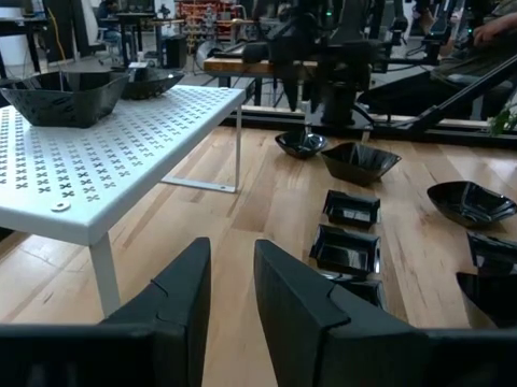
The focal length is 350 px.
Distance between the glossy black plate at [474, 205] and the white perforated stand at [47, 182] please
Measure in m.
~0.466 m
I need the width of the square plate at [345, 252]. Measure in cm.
I'd estimate 6.3 cm.
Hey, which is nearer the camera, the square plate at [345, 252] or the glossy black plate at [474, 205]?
The closer one is the square plate.
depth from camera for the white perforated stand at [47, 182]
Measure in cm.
20.2 cm, roughly.
